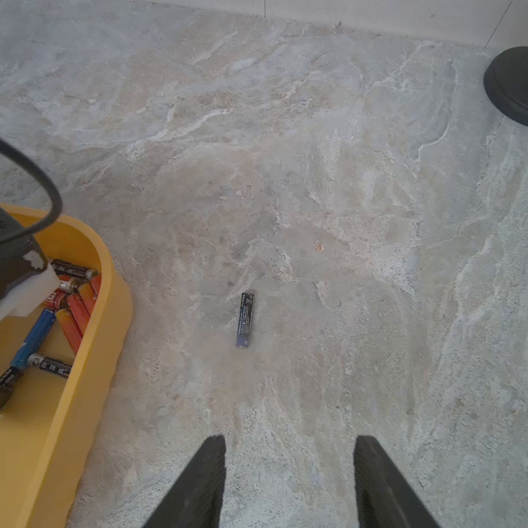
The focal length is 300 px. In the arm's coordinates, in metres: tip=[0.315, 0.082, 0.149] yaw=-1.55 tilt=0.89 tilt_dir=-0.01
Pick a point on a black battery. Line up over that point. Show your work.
Black battery: pixel (247, 299)
Where the gripper would land: (283, 433)
Gap right in the picture ≈ -0.031 m
Gap up in the picture ≈ 0.094 m
Picture right, in the arm's axes = (cos(yaw), sin(yaw)) = (cos(-1.55), sin(-1.55)) = (0.021, -1.000)
Picture up, in the arm's axes = (-sin(yaw), cos(yaw)) = (1.000, 0.021)
Move = gap right × picture right + gap up × picture up = -0.031 × (0.021, -1.000) + 0.094 × (1.000, 0.021) = (0.093, 0.033) m
New position = tip + move = (0.315, 0.082) + (0.093, 0.033) = (0.408, 0.115) m
Length of the move = √(0.093² + 0.033²) = 0.099 m
Lined up before moving (within 0.02 m)? 0.099 ≥ 0.02, so no
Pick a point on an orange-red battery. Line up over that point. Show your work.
Orange-red battery: pixel (65, 320)
Where the gripper would land: (283, 433)
Gap right in the picture ≈ -0.172 m
Gap up in the picture ≈ 0.075 m
Picture right, in the arm's axes = (cos(yaw), sin(yaw)) = (cos(-1.55), sin(-1.55)) = (0.021, -1.000)
Picture up, in the arm's axes = (-sin(yaw), cos(yaw)) = (1.000, 0.021)
Move = gap right × picture right + gap up × picture up = -0.172 × (0.021, -1.000) + 0.075 × (1.000, 0.021) = (0.071, 0.174) m
New position = tip + move = (0.315, 0.082) + (0.071, 0.174) = (0.386, 0.256) m
Length of the move = √(0.071² + 0.174²) = 0.188 m
Lined up before moving (within 0.02 m)? 0.188 ≥ 0.02, so no
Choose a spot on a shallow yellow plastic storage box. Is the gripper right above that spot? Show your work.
Shallow yellow plastic storage box: pixel (12, 474)
Where the gripper would land: (283, 433)
Gap right in the picture ≈ -0.187 m
Gap up in the picture ≈ -0.025 m
Picture right, in the arm's axes = (cos(yaw), sin(yaw)) = (cos(-1.55), sin(-1.55)) = (0.021, -1.000)
Picture up, in the arm's axes = (-sin(yaw), cos(yaw)) = (1.000, 0.021)
Move = gap right × picture right + gap up × picture up = -0.187 × (0.021, -1.000) + (-0.025) × (1.000, 0.021) = (-0.029, 0.186) m
New position = tip + move = (0.315, 0.082) + (-0.029, 0.186) = (0.286, 0.268) m
Length of the move = √((-0.029)² + 0.186²) = 0.188 m
Lined up (within 0.02 m)? 0.188 ≥ 0.02, so no
